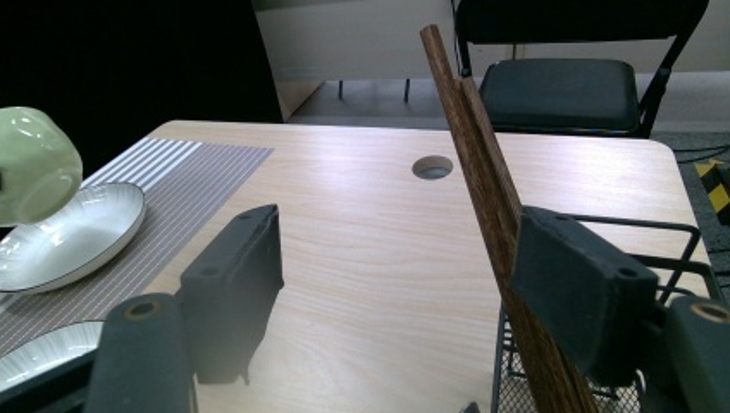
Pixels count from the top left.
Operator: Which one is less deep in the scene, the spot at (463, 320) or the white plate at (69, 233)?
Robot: The spot at (463, 320) is the nearer one.
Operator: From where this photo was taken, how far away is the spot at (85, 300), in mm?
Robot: 397 millimetres or so.
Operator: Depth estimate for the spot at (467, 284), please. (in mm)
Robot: 324 millimetres from the camera.
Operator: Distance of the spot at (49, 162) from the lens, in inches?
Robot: It's about 13.8 inches away.
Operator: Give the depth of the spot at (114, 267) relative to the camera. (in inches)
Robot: The spot at (114, 267) sits about 16.8 inches away.
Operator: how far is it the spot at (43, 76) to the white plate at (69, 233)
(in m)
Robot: I get 1.029 metres.
